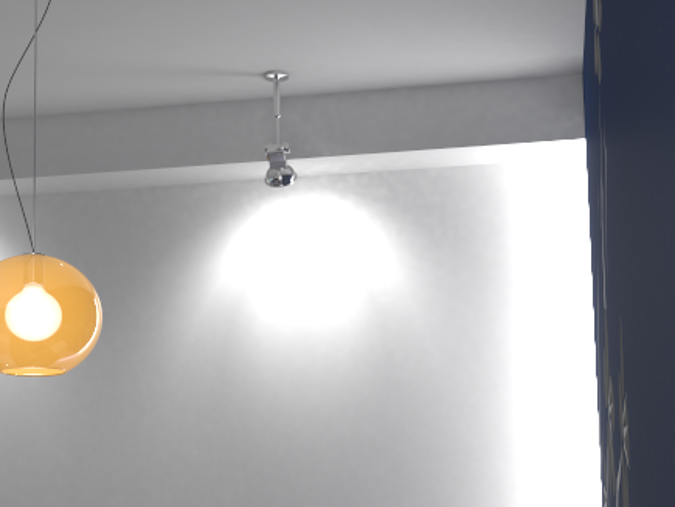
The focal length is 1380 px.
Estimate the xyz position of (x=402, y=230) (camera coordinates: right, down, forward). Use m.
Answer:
(0.31, -0.11, 6.63)

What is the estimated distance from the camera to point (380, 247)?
6.63m

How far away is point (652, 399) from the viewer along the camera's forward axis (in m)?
2.65

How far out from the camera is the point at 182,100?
257 inches

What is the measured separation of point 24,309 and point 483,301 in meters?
3.41

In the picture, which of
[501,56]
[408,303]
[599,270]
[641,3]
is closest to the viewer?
[641,3]

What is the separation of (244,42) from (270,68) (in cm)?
34

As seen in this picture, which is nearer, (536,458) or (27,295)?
(27,295)

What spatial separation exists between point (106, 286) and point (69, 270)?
10.8 feet

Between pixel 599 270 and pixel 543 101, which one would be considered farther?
pixel 543 101

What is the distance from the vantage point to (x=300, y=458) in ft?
21.2

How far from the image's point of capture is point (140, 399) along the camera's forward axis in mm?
6655

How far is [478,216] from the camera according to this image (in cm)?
659

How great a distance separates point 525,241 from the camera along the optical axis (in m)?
6.52

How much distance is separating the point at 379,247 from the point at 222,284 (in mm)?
785

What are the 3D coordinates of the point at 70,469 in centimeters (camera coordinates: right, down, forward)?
(-131, 105, 664)

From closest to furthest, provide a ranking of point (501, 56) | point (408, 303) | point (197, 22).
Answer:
point (197, 22)
point (501, 56)
point (408, 303)

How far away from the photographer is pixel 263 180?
679 cm

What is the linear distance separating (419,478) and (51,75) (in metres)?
2.48

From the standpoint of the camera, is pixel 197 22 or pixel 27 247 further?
pixel 27 247

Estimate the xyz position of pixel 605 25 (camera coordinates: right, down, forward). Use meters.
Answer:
(0.75, -0.64, 3.97)

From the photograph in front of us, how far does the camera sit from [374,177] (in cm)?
671

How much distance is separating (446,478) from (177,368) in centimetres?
141
